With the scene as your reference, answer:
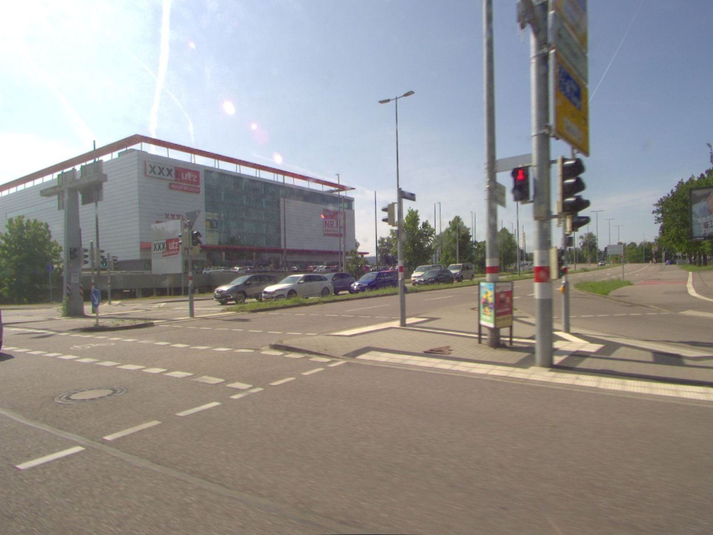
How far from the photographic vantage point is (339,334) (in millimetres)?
10546

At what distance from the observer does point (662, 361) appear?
23.9 feet

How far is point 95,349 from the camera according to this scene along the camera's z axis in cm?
947

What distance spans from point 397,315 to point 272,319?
165 inches

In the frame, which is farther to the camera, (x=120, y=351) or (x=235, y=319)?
(x=235, y=319)

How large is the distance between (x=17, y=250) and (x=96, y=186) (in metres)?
27.8

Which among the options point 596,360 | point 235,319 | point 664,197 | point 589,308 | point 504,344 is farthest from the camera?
point 664,197

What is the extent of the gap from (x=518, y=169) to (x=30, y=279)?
46.6m

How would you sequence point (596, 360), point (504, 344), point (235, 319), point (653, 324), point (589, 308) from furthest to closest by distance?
1. point (589, 308)
2. point (235, 319)
3. point (653, 324)
4. point (504, 344)
5. point (596, 360)

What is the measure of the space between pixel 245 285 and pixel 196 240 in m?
8.50

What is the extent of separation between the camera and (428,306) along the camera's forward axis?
18.0 meters

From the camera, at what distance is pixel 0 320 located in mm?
8914

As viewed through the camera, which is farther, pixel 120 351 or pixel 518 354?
pixel 120 351

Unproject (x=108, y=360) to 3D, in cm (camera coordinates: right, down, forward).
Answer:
(-448, 162, 801)

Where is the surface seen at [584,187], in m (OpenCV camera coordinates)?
(3.45, -1.16, 6.55)

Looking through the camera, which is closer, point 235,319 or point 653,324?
point 653,324

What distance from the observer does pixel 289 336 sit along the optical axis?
420 inches

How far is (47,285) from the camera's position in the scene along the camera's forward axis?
142ft

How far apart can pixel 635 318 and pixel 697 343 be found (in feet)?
15.7

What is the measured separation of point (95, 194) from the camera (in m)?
20.2

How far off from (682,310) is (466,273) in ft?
105

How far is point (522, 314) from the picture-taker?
14.2 metres

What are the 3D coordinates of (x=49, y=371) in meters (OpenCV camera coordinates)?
(-4.89, 1.60, 7.09)
